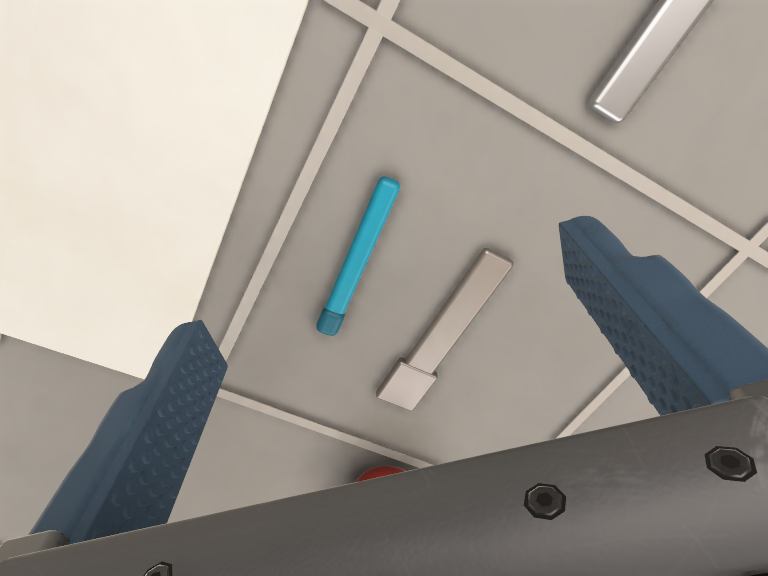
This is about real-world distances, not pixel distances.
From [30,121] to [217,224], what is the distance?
0.330 ft

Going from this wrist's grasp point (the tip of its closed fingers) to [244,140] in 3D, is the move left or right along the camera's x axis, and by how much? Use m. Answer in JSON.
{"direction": "left", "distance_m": 0.071}

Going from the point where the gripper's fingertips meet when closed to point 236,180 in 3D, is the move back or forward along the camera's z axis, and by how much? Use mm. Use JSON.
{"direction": "forward", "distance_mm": 113}

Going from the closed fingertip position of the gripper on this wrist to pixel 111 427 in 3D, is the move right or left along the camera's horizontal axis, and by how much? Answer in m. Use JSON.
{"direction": "left", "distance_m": 0.064}

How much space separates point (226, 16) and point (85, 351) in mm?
224

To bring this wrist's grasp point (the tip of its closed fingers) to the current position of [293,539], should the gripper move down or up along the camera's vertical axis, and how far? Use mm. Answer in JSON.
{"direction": "down", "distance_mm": 29}

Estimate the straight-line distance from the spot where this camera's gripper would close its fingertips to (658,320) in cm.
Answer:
7.9

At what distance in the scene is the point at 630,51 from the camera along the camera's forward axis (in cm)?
23.8

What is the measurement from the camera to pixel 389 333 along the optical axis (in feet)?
1.069

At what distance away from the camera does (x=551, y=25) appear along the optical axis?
23.8 centimetres

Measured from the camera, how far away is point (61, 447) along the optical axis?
370 millimetres

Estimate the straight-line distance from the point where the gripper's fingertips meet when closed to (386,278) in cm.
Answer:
15.1

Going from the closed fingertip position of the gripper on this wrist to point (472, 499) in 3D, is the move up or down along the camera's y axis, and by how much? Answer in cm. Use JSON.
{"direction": "down", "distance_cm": 2.2}

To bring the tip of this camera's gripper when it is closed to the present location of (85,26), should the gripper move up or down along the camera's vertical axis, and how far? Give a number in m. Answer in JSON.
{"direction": "up", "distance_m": 0.123}

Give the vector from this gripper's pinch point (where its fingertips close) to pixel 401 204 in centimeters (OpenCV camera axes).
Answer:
(1.1, -5.0, 12.7)

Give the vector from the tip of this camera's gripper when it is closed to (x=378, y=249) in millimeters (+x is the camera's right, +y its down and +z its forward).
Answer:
(-2, -26, 140)

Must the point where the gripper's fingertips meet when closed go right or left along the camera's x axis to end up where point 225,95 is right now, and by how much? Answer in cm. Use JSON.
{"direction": "left", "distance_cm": 7.7}

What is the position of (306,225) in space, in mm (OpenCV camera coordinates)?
(-44, -36, 286)

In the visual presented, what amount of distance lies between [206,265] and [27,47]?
5.17 inches

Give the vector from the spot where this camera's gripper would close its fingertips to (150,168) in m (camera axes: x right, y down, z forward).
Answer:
(-0.122, -0.066, 0.108)
